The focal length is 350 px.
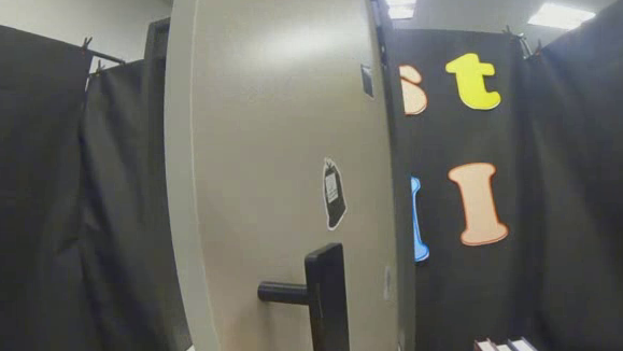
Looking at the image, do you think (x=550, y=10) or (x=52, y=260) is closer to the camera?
(x=52, y=260)

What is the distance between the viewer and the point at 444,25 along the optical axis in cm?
260.3

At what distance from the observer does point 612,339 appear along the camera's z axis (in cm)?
60.2

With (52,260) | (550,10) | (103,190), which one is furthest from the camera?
(550,10)

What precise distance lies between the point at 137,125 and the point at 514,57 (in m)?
1.47

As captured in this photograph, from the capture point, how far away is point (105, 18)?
1.46 m

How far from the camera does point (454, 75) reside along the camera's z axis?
120.4 centimetres

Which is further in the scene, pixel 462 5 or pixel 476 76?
pixel 462 5

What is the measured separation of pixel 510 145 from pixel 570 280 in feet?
1.88

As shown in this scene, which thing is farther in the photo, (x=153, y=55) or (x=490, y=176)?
(x=490, y=176)

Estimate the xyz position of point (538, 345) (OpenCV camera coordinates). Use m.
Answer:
(0.806, 0.665, 0.919)

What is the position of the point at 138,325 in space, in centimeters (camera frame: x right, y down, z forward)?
(-57.0, 52.7, 93.7)

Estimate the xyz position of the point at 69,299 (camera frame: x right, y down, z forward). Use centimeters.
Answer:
(-78.2, 41.3, 85.9)

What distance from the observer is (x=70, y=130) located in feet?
3.53

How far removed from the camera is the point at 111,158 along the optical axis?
110.5 centimetres

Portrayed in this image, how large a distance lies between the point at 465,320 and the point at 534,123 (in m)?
0.85

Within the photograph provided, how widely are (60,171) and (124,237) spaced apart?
1.189 feet

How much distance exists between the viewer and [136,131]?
115.3 cm

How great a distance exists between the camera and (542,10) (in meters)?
2.13

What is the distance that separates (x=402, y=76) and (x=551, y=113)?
22.16 inches

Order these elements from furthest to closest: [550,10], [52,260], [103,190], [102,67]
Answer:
1. [550,10]
2. [102,67]
3. [103,190]
4. [52,260]

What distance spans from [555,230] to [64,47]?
1.97 m

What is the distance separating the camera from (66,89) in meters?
1.08
